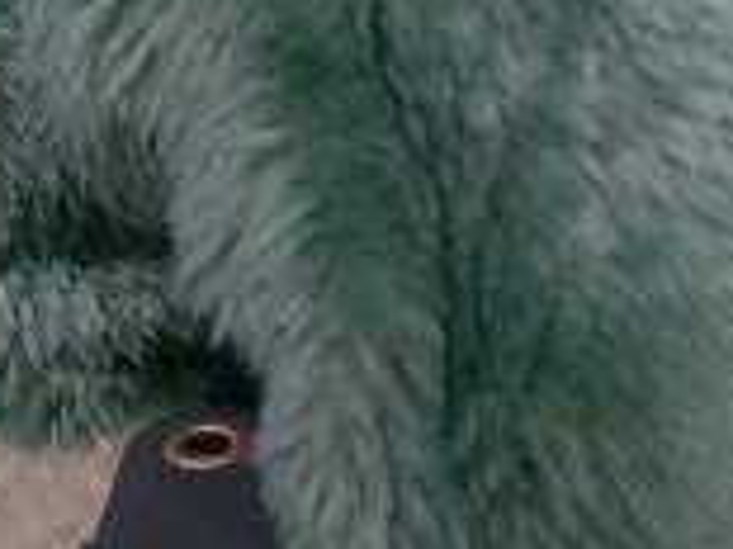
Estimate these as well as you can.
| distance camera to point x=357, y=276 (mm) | 74 |
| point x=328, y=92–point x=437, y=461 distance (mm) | 28 |
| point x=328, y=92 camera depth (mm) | 75 |
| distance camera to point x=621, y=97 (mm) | 70 |
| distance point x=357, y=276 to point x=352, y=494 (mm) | 15 |
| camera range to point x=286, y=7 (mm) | 76 |
